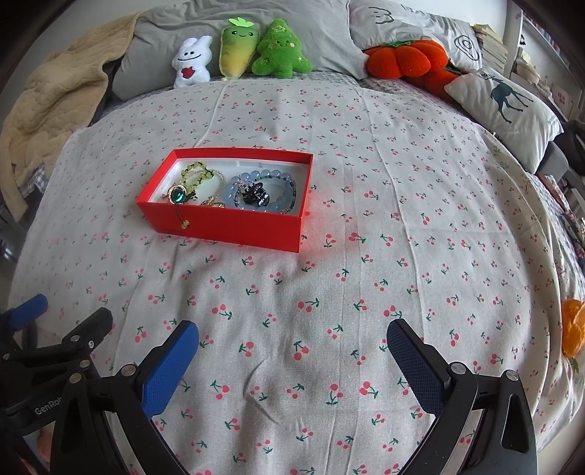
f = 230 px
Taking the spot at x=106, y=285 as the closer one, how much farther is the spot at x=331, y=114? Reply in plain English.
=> From the viewpoint, the spot at x=331, y=114 is farther than the spot at x=106, y=285 by approximately 157mm.
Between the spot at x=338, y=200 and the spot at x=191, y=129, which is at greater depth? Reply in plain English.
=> Of the pair the spot at x=338, y=200 and the spot at x=191, y=129, the one farther out is the spot at x=191, y=129.
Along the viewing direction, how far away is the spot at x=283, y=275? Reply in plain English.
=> From the lens, the spot at x=283, y=275 is about 209mm away.
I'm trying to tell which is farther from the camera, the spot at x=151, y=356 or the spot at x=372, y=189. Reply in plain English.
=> As for the spot at x=151, y=356 and the spot at x=372, y=189, the farther away is the spot at x=372, y=189.
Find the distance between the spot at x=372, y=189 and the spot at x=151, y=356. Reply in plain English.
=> distance from the spot at x=372, y=189 to the spot at x=151, y=356 is roughly 284mm
